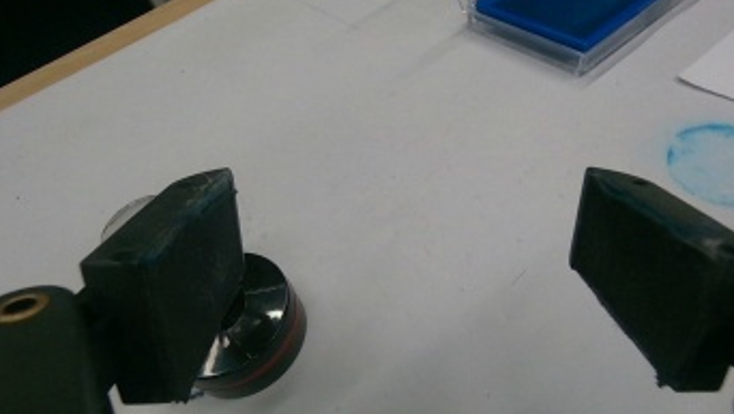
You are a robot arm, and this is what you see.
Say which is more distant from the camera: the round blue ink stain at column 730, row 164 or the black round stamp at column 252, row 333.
the round blue ink stain
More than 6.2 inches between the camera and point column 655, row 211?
no
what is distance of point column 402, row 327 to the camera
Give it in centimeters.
17.8 centimeters
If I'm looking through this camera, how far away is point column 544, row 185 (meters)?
0.208 meters
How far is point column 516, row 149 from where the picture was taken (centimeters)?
22.5 centimeters
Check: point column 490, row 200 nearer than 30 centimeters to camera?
yes
